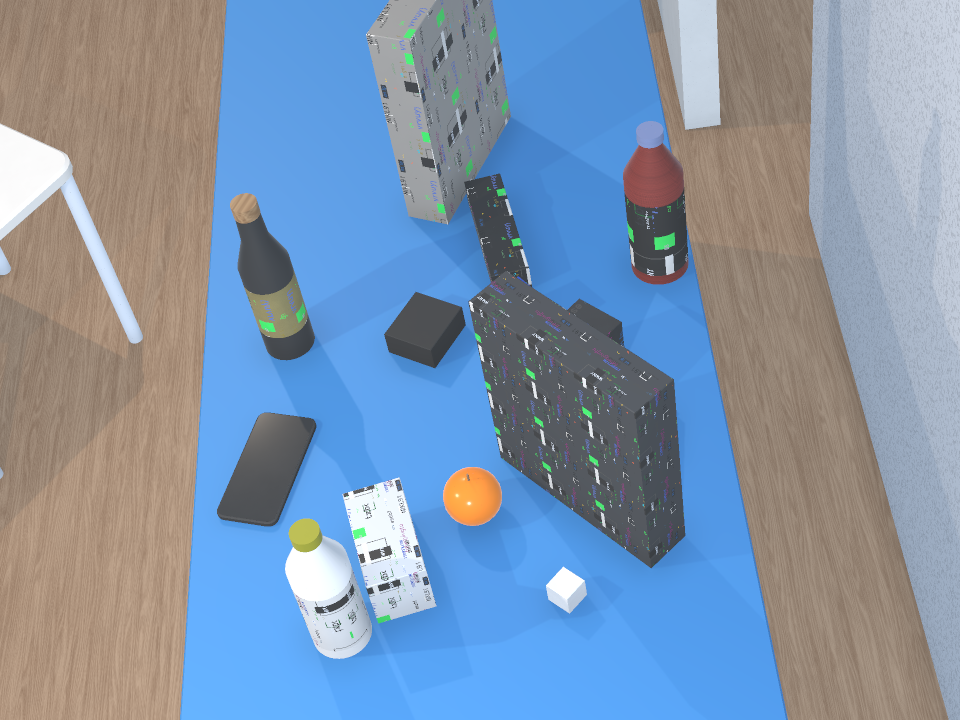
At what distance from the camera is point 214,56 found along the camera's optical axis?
3740mm

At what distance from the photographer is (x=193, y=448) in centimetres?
299.8

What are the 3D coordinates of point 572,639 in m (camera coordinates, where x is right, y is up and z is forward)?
(0.093, -0.281, 1.656)

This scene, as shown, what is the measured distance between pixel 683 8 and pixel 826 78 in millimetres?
461

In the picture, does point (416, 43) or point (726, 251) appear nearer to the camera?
point (416, 43)

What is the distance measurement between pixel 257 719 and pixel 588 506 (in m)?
0.400

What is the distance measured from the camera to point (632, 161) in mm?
1843

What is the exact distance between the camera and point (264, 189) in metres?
2.154

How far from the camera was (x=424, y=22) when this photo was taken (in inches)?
73.68

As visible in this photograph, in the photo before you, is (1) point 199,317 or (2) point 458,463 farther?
(1) point 199,317

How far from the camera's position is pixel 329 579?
1.581 metres

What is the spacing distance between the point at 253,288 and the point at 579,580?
0.508m

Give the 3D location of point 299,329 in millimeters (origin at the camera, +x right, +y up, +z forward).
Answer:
(-211, 36, 1926)

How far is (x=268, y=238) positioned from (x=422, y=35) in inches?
11.47

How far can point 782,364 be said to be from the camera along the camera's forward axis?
2.939 meters

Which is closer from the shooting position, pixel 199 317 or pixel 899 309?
pixel 899 309

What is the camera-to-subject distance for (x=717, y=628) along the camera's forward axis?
1.642m

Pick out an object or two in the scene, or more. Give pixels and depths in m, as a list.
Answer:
- cube (566, 590): 1.661 m
